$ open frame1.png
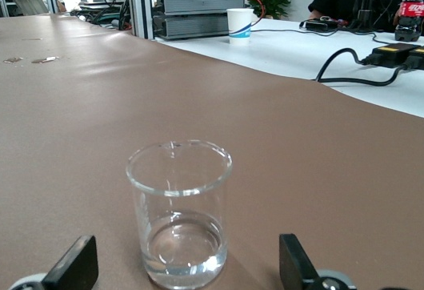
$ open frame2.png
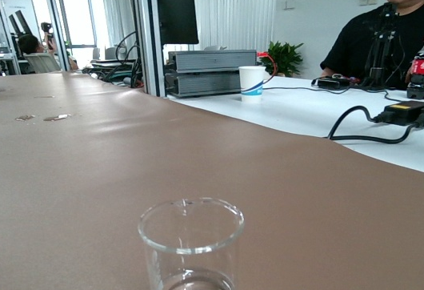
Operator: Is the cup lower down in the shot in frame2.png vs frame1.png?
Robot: yes
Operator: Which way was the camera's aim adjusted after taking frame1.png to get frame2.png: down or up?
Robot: up
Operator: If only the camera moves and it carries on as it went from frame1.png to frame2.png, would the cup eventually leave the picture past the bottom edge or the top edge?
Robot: the bottom edge
